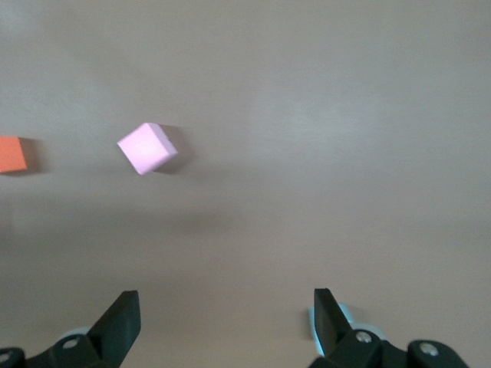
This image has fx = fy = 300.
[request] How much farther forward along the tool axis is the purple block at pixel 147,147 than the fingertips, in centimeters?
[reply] 32.2
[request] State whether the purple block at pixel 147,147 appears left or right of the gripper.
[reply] left
